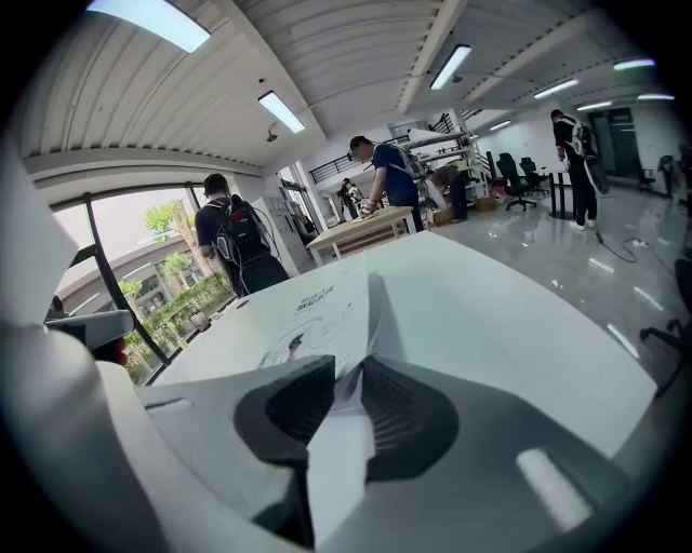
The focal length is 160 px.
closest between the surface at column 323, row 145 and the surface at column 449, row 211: The surface at column 449, row 211.
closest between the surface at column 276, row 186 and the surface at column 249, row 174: The surface at column 249, row 174.
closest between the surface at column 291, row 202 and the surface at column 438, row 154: The surface at column 438, row 154.
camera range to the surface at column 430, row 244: 0.4 meters.
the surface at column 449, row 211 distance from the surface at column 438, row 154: 1.6 meters.
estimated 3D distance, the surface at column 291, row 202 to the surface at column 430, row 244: 5.1 meters.
